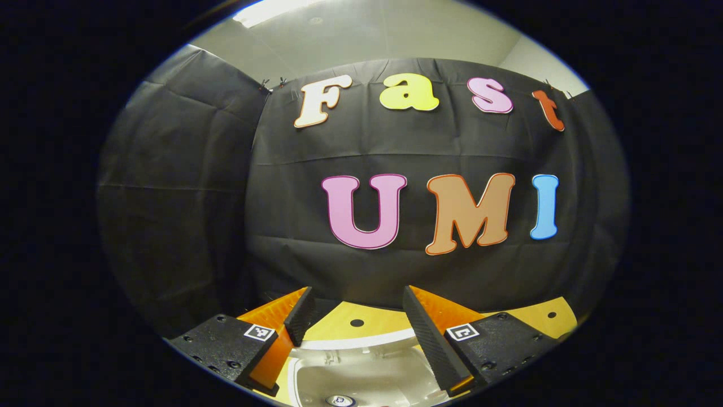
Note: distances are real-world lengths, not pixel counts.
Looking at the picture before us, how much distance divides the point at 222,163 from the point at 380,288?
825 millimetres

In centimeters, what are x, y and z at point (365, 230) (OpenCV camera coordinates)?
(1.4, 10.1, 61.1)

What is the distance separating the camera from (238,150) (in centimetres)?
59.4

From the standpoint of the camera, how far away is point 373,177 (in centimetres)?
57.5

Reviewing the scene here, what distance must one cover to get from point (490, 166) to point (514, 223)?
0.782 ft

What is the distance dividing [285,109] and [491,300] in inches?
52.02

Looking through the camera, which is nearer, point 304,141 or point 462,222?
point 462,222

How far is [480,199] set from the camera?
0.473 meters

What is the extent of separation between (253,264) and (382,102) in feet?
3.178

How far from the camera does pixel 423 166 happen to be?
0.527 meters

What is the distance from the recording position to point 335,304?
69.4 cm

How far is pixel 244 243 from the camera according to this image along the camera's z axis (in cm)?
65.7

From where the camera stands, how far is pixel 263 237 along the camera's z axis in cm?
69.6

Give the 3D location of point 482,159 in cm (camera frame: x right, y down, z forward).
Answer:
(38.9, -16.6, 46.5)

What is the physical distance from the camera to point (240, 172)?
2.064ft

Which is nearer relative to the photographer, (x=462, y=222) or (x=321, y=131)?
(x=462, y=222)

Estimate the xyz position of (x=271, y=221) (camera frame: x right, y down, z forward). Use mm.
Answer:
(-384, 79, 694)

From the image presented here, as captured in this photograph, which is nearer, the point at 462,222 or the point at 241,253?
the point at 462,222

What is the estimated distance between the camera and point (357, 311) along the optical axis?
0.623 meters

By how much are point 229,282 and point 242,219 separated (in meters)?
0.319

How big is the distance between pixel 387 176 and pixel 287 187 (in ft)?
1.350
